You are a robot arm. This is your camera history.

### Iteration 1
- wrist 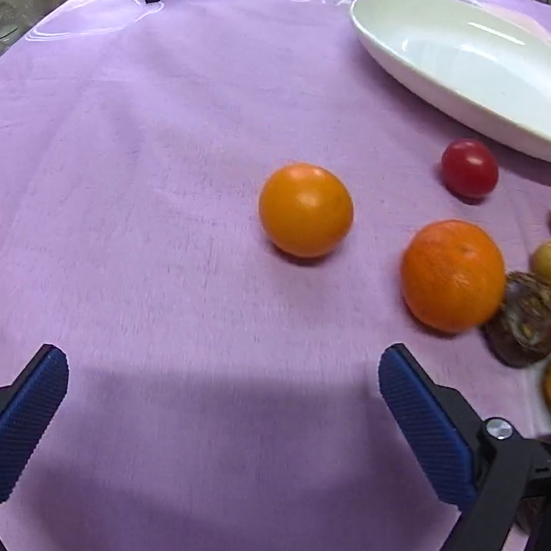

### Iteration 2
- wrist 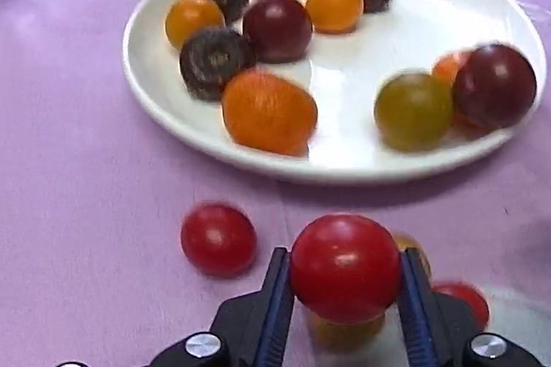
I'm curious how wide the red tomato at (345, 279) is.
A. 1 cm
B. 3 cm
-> B
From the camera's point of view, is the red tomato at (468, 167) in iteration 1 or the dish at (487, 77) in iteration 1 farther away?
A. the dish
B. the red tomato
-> A
